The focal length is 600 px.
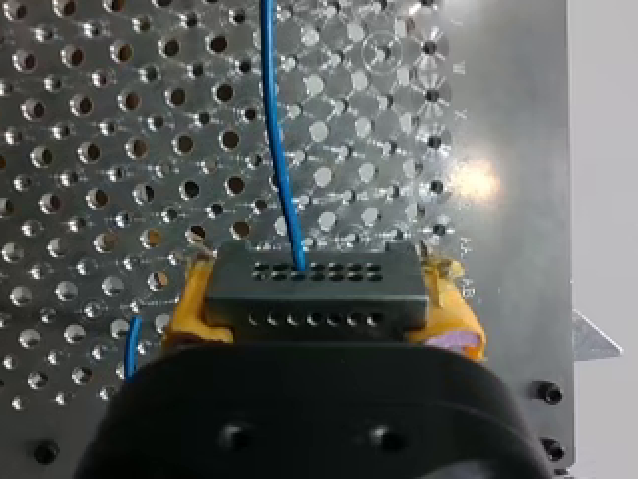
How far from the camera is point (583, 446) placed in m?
0.326

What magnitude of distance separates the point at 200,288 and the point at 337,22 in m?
0.184

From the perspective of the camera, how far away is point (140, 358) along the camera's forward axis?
0.958 feet

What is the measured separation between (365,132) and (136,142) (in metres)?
0.105

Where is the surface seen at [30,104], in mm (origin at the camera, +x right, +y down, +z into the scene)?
(-125, -58, 264)

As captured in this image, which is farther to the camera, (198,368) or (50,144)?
(50,144)

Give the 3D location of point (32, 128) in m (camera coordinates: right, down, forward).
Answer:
(-0.125, -0.048, 0.265)

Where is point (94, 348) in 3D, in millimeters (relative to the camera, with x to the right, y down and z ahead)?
(-109, 53, 292)

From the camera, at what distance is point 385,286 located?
0.117 metres

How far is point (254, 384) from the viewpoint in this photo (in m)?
0.082

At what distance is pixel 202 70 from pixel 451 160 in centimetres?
12.1

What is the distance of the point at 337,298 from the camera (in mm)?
114

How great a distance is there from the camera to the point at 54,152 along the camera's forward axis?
0.877ft

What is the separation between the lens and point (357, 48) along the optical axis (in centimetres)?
27.2

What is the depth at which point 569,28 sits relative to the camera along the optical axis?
11.18 inches

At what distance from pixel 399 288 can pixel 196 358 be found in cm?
4.5

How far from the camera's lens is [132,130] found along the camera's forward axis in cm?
27.2

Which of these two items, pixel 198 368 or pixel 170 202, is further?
pixel 170 202

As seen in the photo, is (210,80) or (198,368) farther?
(210,80)

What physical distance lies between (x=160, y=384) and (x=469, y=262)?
0.758ft

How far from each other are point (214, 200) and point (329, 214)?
0.055m
